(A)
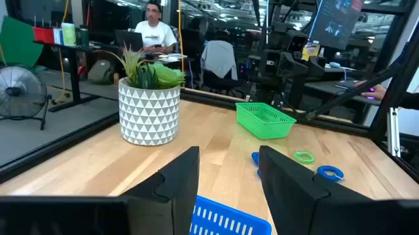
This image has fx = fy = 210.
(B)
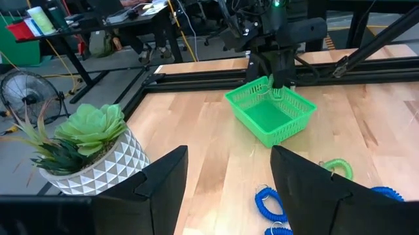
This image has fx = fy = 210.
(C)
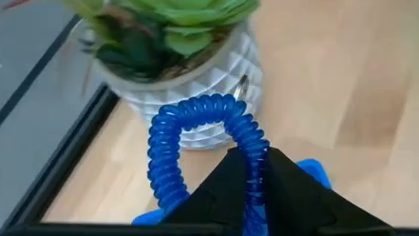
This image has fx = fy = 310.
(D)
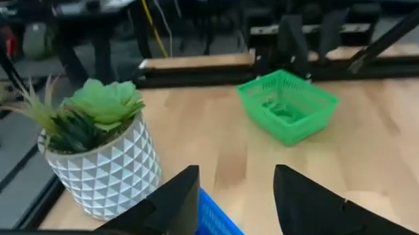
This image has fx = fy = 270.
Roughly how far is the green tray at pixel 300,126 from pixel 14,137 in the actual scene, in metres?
Around 2.42 metres.
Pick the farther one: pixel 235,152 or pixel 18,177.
Pixel 18,177.
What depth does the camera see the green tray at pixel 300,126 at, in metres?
Around 0.42 metres.
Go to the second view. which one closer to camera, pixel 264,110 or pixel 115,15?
Pixel 264,110.
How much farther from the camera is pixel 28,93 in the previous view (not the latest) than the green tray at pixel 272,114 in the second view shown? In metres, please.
1.15 metres.
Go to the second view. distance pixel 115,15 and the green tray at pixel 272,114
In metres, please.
Around 1.95 metres.
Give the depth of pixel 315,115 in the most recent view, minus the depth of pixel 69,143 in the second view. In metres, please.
0.15 metres.
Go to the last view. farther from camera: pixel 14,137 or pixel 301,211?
Pixel 14,137.
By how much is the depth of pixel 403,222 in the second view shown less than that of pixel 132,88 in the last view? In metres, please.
0.32 metres.
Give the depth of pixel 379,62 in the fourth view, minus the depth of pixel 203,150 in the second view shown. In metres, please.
0.17 metres.
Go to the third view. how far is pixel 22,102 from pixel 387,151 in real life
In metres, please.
Around 1.74 metres.
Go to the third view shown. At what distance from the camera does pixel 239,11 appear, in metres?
Around 0.20 metres.
